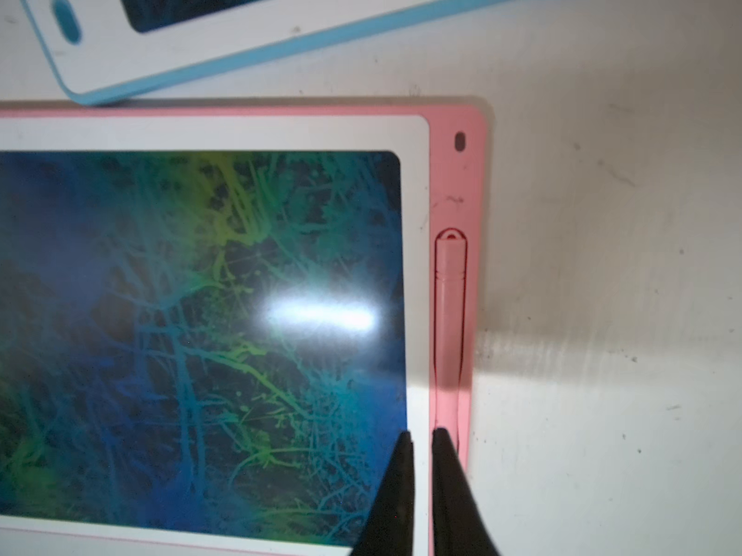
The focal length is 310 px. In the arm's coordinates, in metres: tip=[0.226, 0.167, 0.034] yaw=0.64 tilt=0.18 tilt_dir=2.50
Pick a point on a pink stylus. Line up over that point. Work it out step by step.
Pink stylus: at (450, 327)
Going straight down, the gripper lands at: (419, 397)
Offset right in the image: about 0.011 m
Offset up in the image: about 0.028 m
Image right, in the arm's axes = (cos(yaw), sin(yaw)) = (cos(0.64), sin(0.64)) = (0.802, 0.597)
Image up, in the arm's axes = (-sin(yaw), cos(yaw)) = (-0.597, 0.802)
Move = offset right * image right + offset up * image up = 0.011 * (0.802, 0.597) + 0.028 * (-0.597, 0.802) = (-0.008, 0.029) m
New position = tip + move = (0.226, 0.167) + (-0.008, 0.029) = (0.218, 0.196) m
Distance to move = sqrt((-0.008)^2 + 0.029^2) = 0.030 m
Lined up before the move (within 0.02 m)? 0.030 >= 0.02, so no
